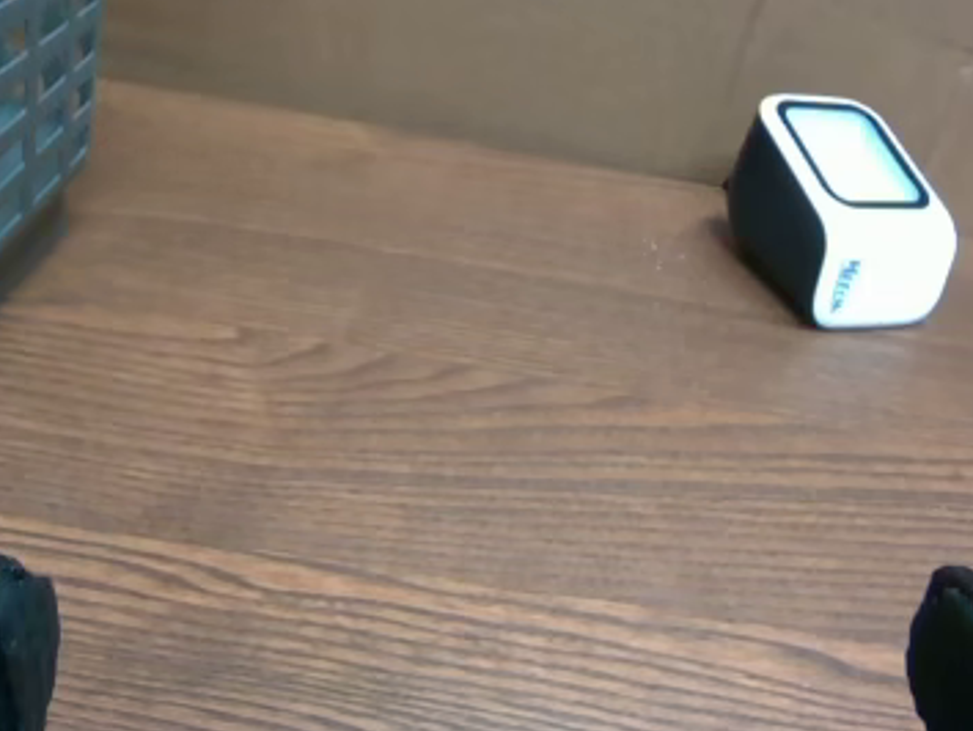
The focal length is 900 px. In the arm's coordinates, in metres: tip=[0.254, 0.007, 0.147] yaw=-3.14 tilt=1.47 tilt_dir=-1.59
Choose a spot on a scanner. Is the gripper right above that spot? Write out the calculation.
Scanner: at (842, 212)
Where the gripper would land: below the image
Error right in the image ≈ 0.215 m
Error up in the image ≈ 0.352 m
Image right, in the arm's axes = (cos(yaw), sin(yaw)) = (cos(-3.14), sin(-3.14)) = (-1.000, -0.002)
Image up, in the arm's axes = (-sin(yaw), cos(yaw)) = (0.002, -1.000)
Move = error right * image right + error up * image up = 0.215 * (-1.000, -0.002) + 0.352 * (0.002, -1.000) = (-0.214, -0.352) m
Target = tip + move = (0.254, 0.007) + (-0.214, -0.352) = (0.040, -0.345) m
Length of the move = sqrt((-0.214)^2 + (-0.352)^2) = 0.412 m
Lined up (within 0.02 m)? 0.412 >= 0.02, so no
